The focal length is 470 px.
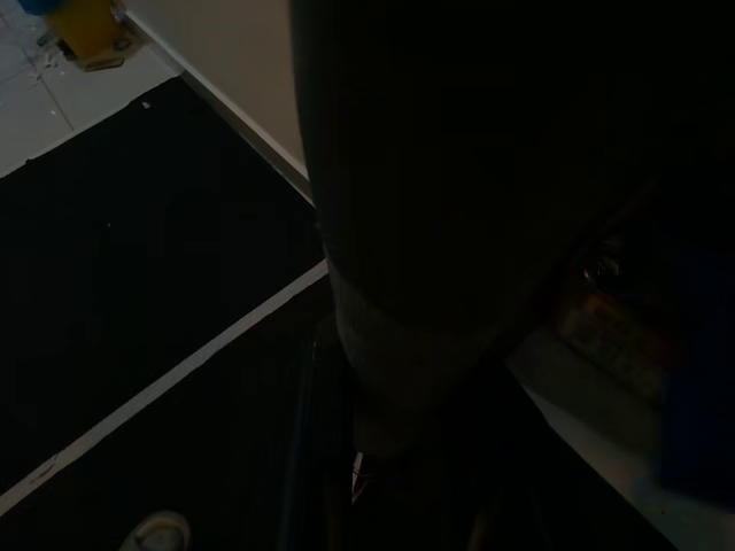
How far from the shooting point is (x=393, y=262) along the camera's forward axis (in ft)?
0.301

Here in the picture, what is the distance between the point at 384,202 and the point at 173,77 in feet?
4.741

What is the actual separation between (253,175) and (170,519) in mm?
664

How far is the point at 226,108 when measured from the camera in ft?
3.512

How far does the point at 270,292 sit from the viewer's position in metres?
0.852

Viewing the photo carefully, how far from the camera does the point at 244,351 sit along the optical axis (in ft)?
2.636

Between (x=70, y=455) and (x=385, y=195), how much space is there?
2.893 feet

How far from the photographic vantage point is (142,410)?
2.549ft

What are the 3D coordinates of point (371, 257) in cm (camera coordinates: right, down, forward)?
(0.0, -0.3, 9.3)

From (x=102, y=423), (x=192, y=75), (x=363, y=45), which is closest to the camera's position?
(x=363, y=45)

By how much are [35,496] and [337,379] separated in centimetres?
89.0

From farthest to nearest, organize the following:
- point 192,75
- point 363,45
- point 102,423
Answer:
point 192,75 → point 102,423 → point 363,45

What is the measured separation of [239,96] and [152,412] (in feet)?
2.038

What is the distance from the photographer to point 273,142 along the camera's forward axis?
91.6 cm

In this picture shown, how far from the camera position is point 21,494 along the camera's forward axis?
73.4cm

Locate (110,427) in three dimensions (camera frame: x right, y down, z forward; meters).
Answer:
(-0.427, 0.252, 0.771)

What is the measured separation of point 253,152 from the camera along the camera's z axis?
1.056 metres

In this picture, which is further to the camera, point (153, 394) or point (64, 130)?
point (64, 130)

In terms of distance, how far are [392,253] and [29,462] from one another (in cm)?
92.6

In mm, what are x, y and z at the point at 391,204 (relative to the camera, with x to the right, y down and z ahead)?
(4, -13, 87)

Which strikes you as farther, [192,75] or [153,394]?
[192,75]

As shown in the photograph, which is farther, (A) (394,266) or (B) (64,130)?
(B) (64,130)

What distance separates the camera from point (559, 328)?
0.710 metres
